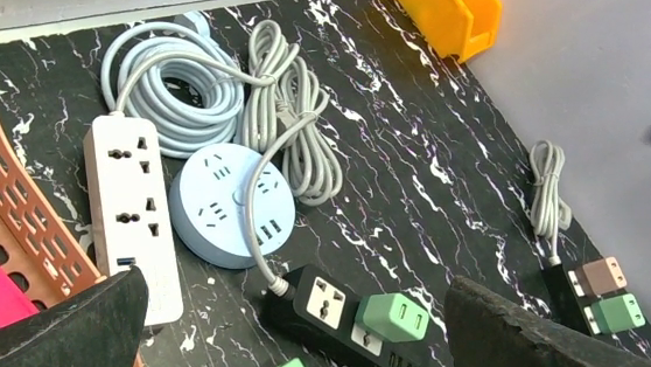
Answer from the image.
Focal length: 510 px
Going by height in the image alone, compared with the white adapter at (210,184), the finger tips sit lower.
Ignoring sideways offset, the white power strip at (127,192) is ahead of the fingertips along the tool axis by 169 millimeters.
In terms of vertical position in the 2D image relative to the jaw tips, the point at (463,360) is further down.
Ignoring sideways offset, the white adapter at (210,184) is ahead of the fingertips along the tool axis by 213 millimeters.
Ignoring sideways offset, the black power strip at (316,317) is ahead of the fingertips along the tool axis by 119 millimeters.
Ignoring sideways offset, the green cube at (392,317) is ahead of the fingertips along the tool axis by 112 millimeters.
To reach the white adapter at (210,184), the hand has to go left.
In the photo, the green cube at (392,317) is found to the right of the gripper.
